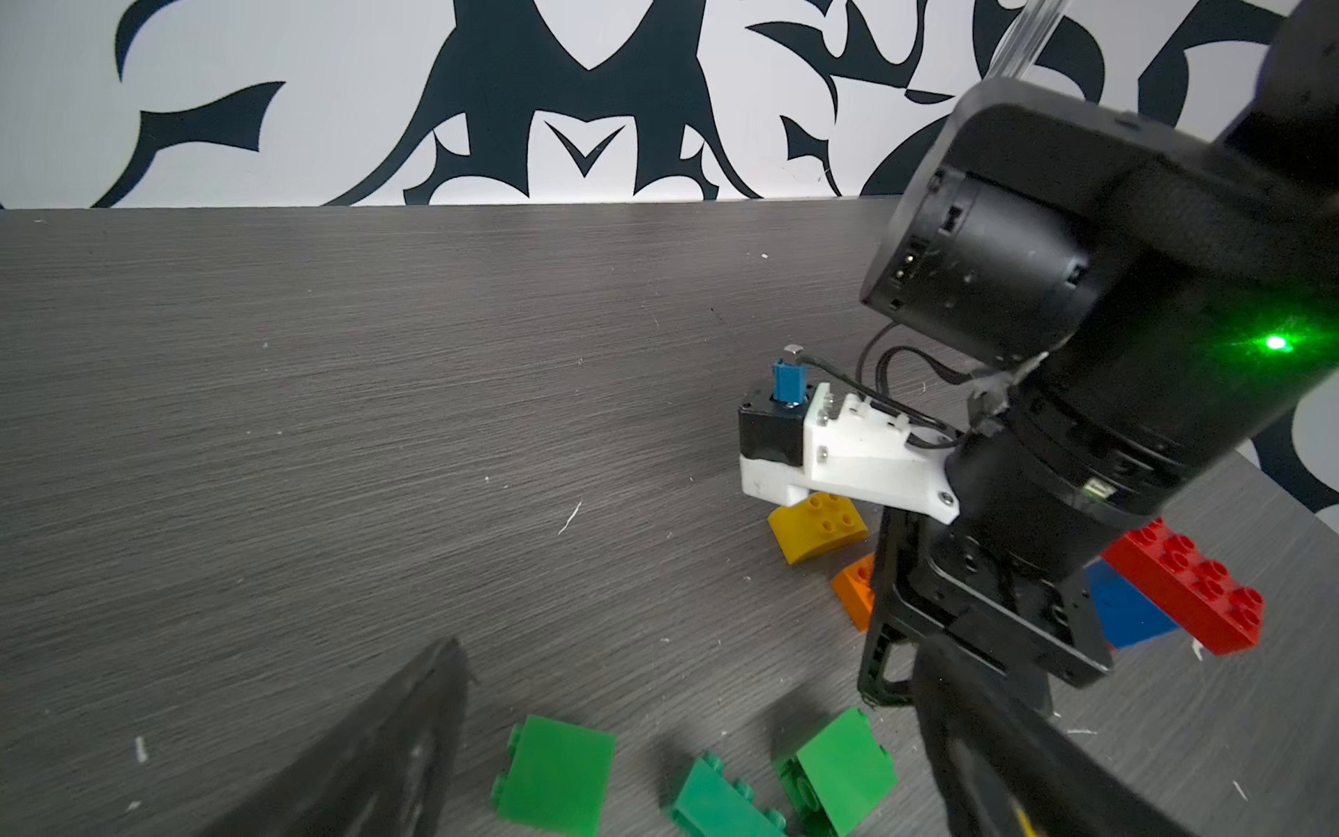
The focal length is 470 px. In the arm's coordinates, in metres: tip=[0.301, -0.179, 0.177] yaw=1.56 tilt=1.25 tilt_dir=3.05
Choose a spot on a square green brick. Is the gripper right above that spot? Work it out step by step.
Square green brick: at (551, 789)
Spot straight below the gripper: (609, 775)
Gap right in the picture ≈ -0.022 m
Gap up in the picture ≈ -0.004 m
Picture right, in the arm's axes = (cos(yaw), sin(yaw)) = (cos(1.56), sin(1.56)) = (0.011, 1.000)
Picture up, in the arm's axes = (-sin(yaw), cos(yaw)) = (-1.000, 0.011)
Move = gap right × picture right + gap up × picture up = -0.022 × (0.011, 1.000) + (-0.004) × (-1.000, 0.011) = (0.004, -0.022) m
New position = tip + move = (0.301, -0.179) + (0.004, -0.022) = (0.305, -0.201) m
Length of the move = √(0.004² + (-0.022)²) = 0.022 m
Lined up (within 0.02 m)? 0.022 ≥ 0.02, so no
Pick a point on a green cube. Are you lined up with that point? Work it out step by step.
Green cube: at (834, 774)
Spot straight below the gripper: (609, 775)
Gap right in the picture ≈ 0.099 m
Gap up in the picture ≈ 0.003 m
Picture right, in the arm's axes = (cos(yaw), sin(yaw)) = (cos(1.56), sin(1.56)) = (0.011, 1.000)
Picture up, in the arm's axes = (-sin(yaw), cos(yaw)) = (-1.000, 0.011)
Move = gap right × picture right + gap up × picture up = 0.099 × (0.011, 1.000) + 0.003 × (-1.000, 0.011) = (-0.002, 0.099) m
New position = tip + move = (0.301, -0.179) + (-0.002, 0.099) = (0.299, -0.080) m
Length of the move = √((-0.002)² + 0.099²) = 0.099 m
Lined up (within 0.02 m)? 0.099 ≥ 0.02, so no
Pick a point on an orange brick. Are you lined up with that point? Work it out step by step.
Orange brick: at (853, 579)
Spot straight below the gripper: (609, 775)
Gap right in the picture ≈ 0.141 m
Gap up in the picture ≈ 0.096 m
Picture right, in the arm's axes = (cos(yaw), sin(yaw)) = (cos(1.56), sin(1.56)) = (0.011, 1.000)
Picture up, in the arm's axes = (-sin(yaw), cos(yaw)) = (-1.000, 0.011)
Move = gap right × picture right + gap up × picture up = 0.141 × (0.011, 1.000) + 0.096 × (-1.000, 0.011) = (-0.094, 0.142) m
New position = tip + move = (0.301, -0.179) + (-0.094, 0.142) = (0.207, -0.037) m
Length of the move = √((-0.094)² + 0.142²) = 0.170 m
Lined up (within 0.02 m)? 0.170 ≥ 0.02, so no
